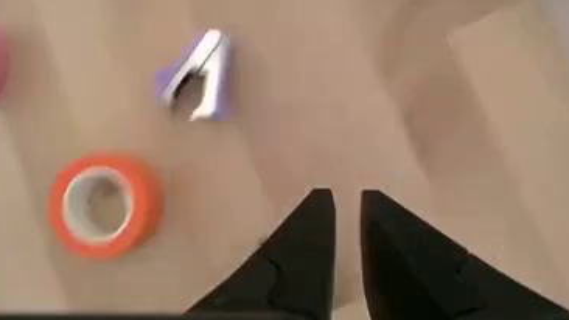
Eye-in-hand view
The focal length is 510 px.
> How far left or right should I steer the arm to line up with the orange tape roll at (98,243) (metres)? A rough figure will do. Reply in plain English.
About 0.13 metres left, I think.
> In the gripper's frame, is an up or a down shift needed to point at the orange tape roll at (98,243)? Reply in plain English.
Move down.
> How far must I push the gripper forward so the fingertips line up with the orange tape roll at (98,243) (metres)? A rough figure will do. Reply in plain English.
Roughly 0.15 metres ahead of the tips.
